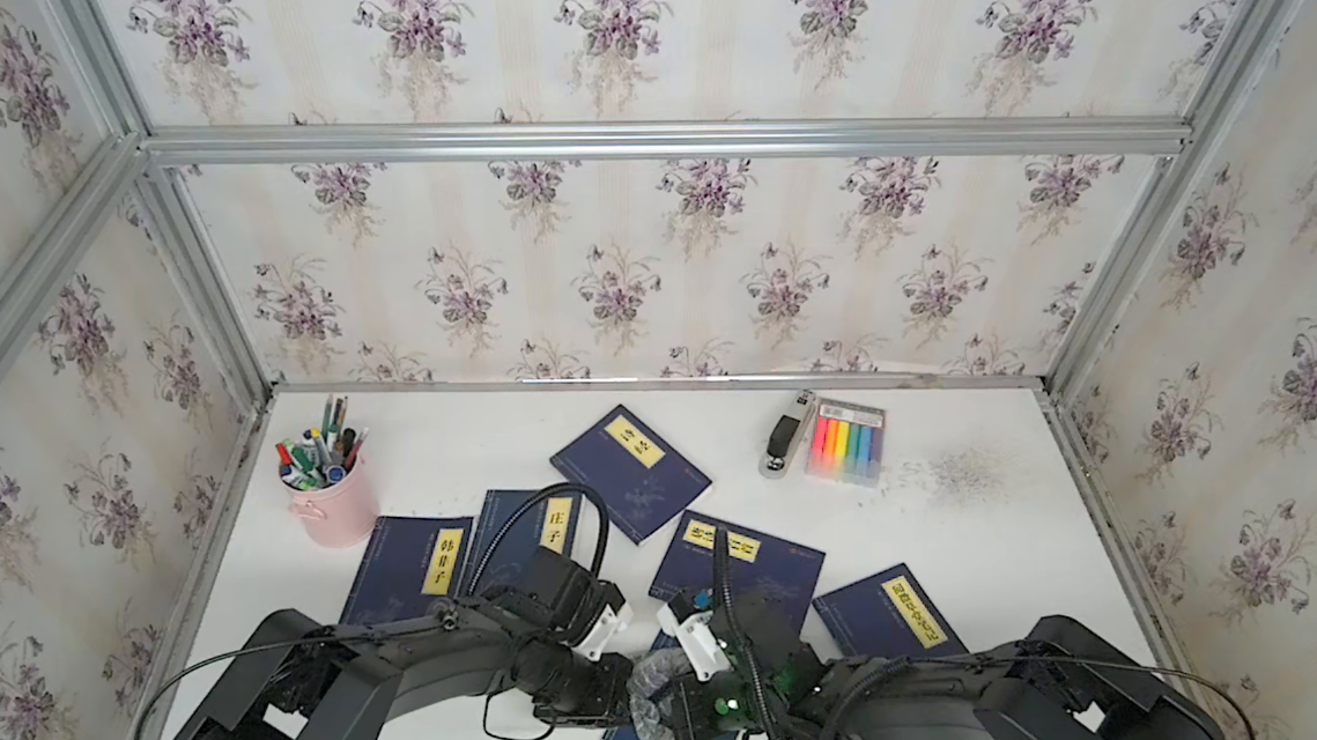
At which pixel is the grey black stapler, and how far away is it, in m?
(784, 445), 1.113 m
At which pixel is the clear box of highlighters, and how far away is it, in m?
(846, 441), 1.158 m
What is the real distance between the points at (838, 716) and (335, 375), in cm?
91.8
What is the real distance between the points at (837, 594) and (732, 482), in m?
0.21
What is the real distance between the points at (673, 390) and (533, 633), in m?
0.63
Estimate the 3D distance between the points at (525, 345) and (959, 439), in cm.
63.1
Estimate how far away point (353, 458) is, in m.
1.00
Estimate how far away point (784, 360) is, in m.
1.27
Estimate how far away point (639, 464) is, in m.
1.13
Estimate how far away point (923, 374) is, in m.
1.29
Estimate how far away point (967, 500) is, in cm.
111.4
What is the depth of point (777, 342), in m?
1.25
